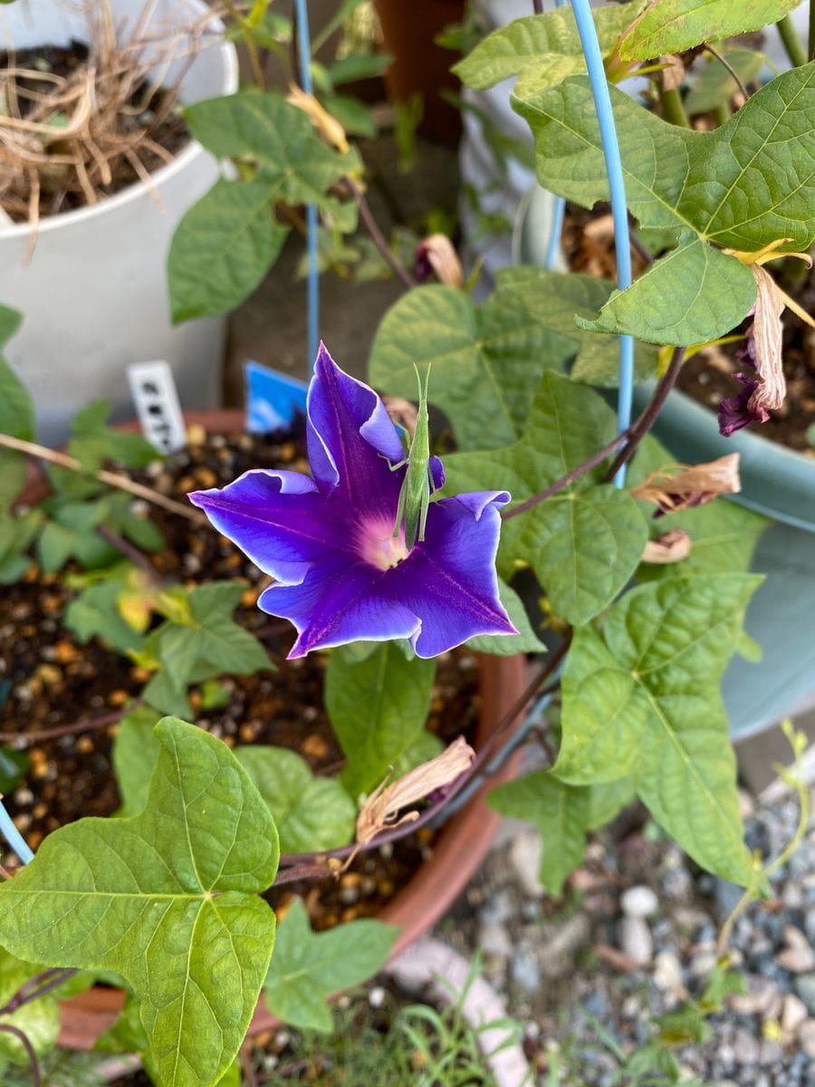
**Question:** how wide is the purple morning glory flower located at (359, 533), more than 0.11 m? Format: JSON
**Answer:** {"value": false}

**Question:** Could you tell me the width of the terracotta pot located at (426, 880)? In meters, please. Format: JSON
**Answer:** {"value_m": 0.224}

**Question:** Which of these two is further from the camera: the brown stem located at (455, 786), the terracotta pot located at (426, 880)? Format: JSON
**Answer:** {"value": "terracotta pot"}

